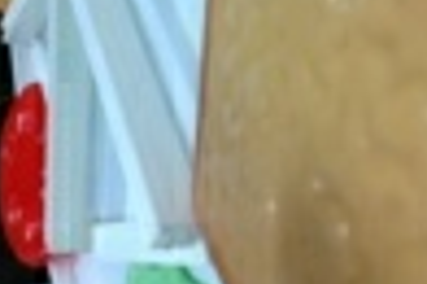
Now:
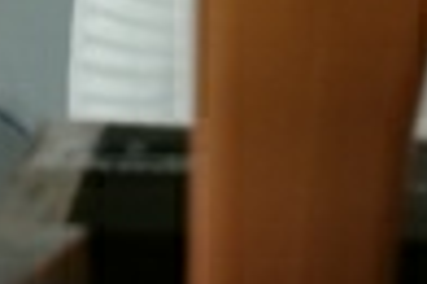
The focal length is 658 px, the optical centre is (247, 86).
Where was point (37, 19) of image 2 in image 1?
out of view
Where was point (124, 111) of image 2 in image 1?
out of view
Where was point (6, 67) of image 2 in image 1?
out of view
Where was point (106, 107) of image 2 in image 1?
out of view
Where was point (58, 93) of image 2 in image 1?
out of view
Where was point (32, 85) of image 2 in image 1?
out of view
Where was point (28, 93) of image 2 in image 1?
out of view
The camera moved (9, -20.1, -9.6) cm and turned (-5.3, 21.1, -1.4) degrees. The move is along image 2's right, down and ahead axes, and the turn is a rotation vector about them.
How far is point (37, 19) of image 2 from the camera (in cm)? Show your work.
In image 1: out of view, so can't triangulate
Depth ~ 24.8 cm
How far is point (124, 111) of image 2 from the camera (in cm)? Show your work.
In image 1: out of view, so can't triangulate
Depth ~ 19.7 cm
